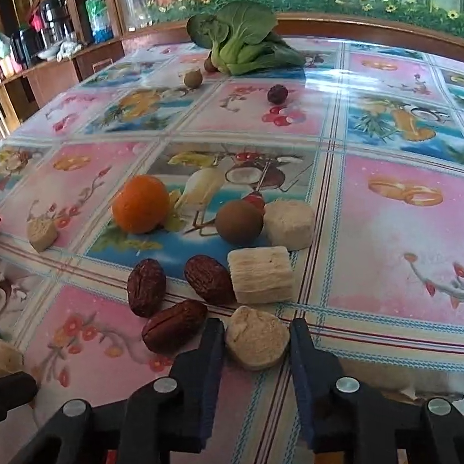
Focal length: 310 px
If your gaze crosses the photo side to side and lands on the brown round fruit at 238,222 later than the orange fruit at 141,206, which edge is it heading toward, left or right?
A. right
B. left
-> A.
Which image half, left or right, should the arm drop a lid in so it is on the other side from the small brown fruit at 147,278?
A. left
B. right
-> B.
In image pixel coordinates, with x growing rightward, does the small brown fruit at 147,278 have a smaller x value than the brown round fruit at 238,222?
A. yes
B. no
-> A.
